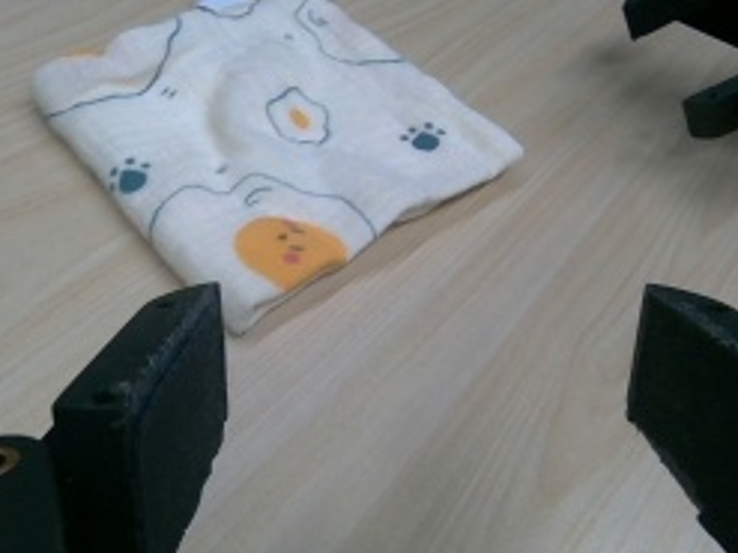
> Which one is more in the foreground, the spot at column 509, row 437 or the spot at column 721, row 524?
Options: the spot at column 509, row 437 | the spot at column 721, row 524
the spot at column 721, row 524
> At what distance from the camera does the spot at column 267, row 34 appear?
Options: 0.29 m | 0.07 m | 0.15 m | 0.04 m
0.29 m
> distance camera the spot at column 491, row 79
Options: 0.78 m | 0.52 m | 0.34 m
0.34 m
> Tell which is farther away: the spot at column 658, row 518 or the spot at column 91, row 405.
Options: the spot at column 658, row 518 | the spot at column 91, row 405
the spot at column 658, row 518
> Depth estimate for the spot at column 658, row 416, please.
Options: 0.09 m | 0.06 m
0.09 m
